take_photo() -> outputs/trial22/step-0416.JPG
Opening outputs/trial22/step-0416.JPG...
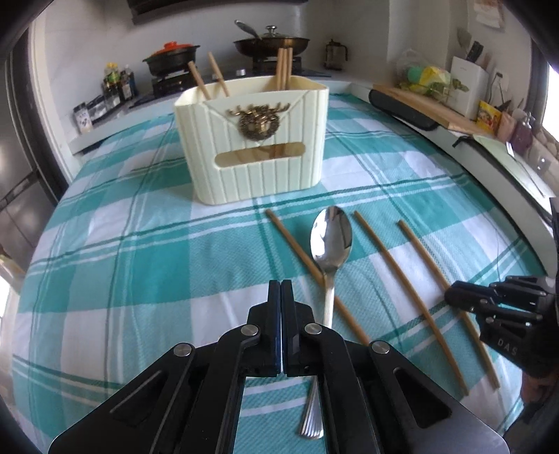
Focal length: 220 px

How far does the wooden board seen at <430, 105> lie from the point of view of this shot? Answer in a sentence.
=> By my estimate, the wooden board seen at <430, 105> is 15.6 inches from the camera.
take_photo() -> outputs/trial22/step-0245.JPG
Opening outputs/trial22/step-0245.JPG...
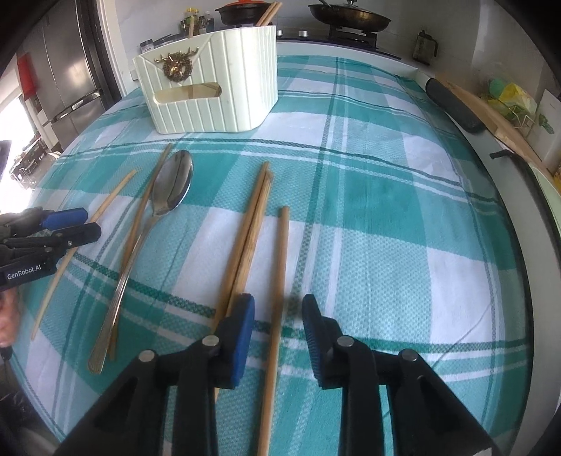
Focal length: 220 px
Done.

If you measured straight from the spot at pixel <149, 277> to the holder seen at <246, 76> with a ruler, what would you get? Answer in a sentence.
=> A straight line from the spot at pixel <149, 277> to the holder seen at <246, 76> would be 8.0 inches long.
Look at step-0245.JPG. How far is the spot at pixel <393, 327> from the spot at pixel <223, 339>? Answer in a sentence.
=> The estimated distance from the spot at pixel <223, 339> to the spot at pixel <393, 327> is 4.0 inches.
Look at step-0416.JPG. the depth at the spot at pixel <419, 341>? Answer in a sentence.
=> By my estimate, the spot at pixel <419, 341> is 5.3 inches from the camera.
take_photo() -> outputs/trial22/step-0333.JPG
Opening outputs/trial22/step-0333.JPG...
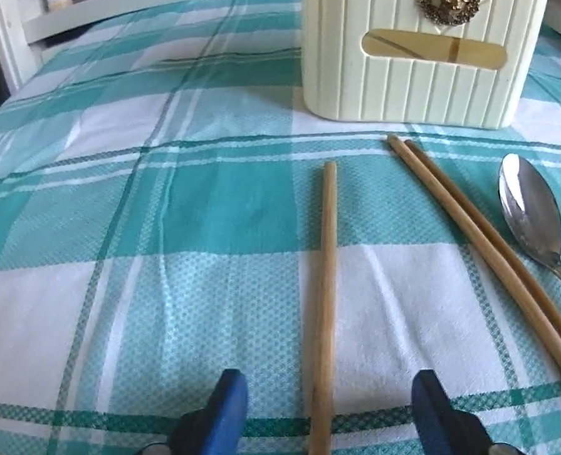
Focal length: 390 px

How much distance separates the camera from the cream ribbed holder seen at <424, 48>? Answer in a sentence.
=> The cream ribbed holder seen at <424, 48> lies at roughly 8.3 inches from the camera.
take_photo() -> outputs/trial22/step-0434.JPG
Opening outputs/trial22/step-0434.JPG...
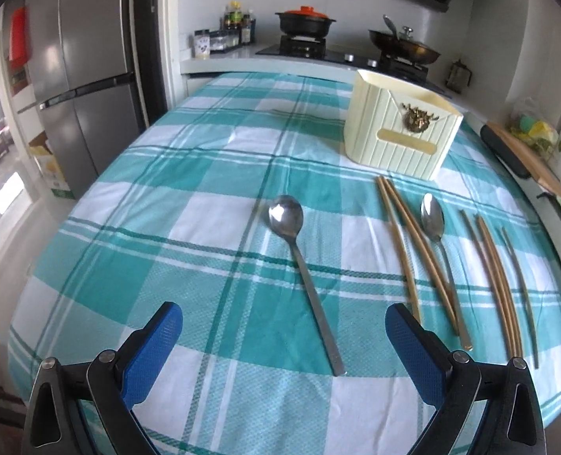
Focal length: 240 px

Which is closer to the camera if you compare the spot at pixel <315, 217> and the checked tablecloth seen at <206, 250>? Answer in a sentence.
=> Of the spot at pixel <315, 217> and the checked tablecloth seen at <206, 250>, the shallower in depth is the checked tablecloth seen at <206, 250>.
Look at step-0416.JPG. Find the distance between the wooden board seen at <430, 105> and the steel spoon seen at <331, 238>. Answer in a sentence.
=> The segment joining the wooden board seen at <430, 105> and the steel spoon seen at <331, 238> has a length of 21.3 inches.
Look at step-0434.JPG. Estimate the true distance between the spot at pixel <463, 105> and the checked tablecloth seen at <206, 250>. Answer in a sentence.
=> Taking depth into account, the spot at pixel <463, 105> and the checked tablecloth seen at <206, 250> are 38.9 inches apart.
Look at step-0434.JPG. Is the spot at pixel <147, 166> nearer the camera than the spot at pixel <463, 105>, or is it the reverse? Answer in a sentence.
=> Of the spot at pixel <147, 166> and the spot at pixel <463, 105>, the camera is closer to the spot at pixel <147, 166>.
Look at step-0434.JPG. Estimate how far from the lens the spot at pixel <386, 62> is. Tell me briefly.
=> The depth of the spot at pixel <386, 62> is 30.4 inches.
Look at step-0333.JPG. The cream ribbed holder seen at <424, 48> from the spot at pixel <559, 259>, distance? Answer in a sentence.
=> The actual distance between the cream ribbed holder seen at <424, 48> and the spot at pixel <559, 259> is close to 5.8 inches.
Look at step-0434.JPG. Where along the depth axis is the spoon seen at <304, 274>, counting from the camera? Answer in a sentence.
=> By my estimate, the spoon seen at <304, 274> is 8.4 inches from the camera.
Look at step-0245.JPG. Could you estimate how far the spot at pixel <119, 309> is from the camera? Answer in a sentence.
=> Measured from the camera, the spot at pixel <119, 309> is 4.8 inches away.
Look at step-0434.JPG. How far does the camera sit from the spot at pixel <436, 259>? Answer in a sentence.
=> In camera coordinates, the spot at pixel <436, 259> has a depth of 9.2 inches.
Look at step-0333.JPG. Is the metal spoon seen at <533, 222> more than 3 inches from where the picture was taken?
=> yes
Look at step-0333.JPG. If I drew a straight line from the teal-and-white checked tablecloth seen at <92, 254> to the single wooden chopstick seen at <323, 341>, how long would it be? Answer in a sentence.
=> A string stretched from the teal-and-white checked tablecloth seen at <92, 254> to the single wooden chopstick seen at <323, 341> would measure 4.8 inches.
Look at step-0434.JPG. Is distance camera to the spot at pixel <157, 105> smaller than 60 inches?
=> yes
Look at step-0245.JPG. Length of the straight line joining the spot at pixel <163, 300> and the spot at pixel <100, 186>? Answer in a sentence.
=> The spot at pixel <163, 300> and the spot at pixel <100, 186> sit about 7.6 inches from each other.
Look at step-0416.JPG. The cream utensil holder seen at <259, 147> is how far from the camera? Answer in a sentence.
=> From where the picture was taken, the cream utensil holder seen at <259, 147> is about 8.1 inches away.
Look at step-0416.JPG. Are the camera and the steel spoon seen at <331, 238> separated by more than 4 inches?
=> yes
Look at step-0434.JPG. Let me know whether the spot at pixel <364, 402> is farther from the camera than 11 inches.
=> no
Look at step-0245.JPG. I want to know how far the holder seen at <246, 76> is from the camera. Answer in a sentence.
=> The range from the camera to the holder seen at <246, 76> is 6.6 inches.
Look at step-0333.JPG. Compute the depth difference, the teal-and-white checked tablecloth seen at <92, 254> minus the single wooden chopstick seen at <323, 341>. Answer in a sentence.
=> The depth offset of the teal-and-white checked tablecloth seen at <92, 254> relative to the single wooden chopstick seen at <323, 341> is 1.6 inches.
